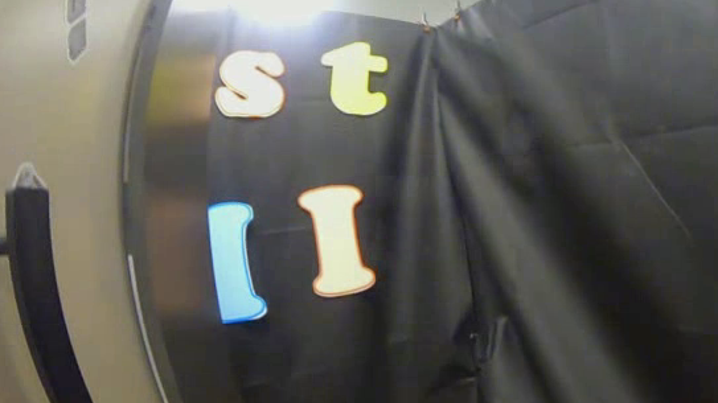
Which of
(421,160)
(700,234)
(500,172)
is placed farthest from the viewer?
(421,160)

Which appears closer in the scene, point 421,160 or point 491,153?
point 491,153

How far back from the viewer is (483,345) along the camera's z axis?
914 mm

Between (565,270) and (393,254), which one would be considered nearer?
(565,270)

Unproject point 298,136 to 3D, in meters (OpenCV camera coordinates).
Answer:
(-0.155, -0.180, 1.025)

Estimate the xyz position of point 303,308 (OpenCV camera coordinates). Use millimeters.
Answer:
(-132, 263, 911)

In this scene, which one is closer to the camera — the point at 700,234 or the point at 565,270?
the point at 700,234

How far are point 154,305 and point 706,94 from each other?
75.8 centimetres

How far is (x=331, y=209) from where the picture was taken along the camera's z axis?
1.003m

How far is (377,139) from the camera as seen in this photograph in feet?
3.639

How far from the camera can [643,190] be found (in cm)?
56.5

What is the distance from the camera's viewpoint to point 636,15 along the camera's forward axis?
1.945 ft

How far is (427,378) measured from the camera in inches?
37.20

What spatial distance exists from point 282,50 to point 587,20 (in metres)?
0.766

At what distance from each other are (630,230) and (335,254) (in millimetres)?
639

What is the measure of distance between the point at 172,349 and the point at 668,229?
0.678m

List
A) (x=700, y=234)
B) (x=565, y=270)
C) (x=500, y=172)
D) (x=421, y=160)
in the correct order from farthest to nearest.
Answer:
(x=421, y=160), (x=500, y=172), (x=565, y=270), (x=700, y=234)

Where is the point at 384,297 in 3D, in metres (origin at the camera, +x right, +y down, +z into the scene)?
(0.057, 0.266, 1.004)

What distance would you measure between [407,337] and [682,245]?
0.697 metres

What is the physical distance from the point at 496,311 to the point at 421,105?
67.2 centimetres

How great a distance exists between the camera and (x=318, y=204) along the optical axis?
99.6 centimetres

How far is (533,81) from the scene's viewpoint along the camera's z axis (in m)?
0.826

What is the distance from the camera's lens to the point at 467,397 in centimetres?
90.1
